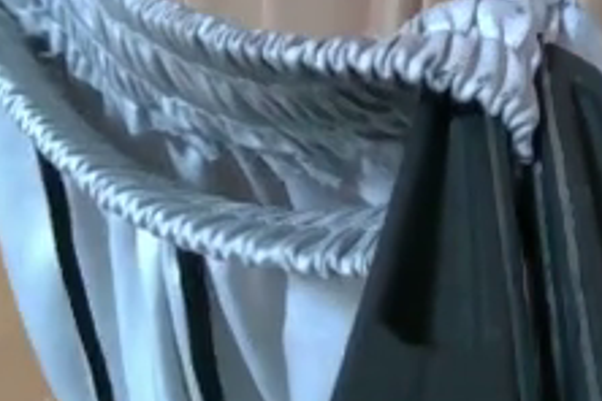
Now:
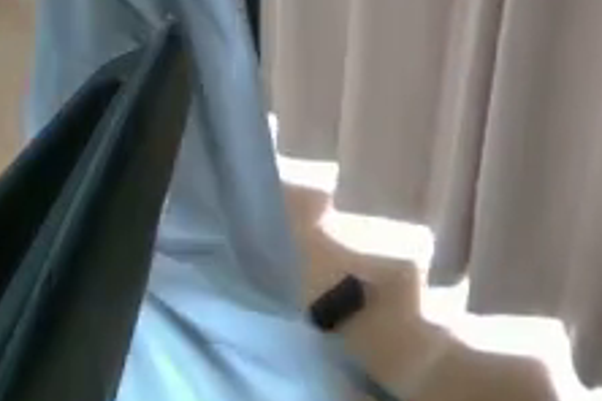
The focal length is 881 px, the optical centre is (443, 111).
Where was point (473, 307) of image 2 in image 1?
hidden
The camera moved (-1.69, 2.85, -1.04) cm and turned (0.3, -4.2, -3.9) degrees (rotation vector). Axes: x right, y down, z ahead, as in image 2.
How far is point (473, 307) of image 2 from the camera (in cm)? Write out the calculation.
Match in image 1: hidden, so can't triangulate
Estimated depth: about 120.4 cm
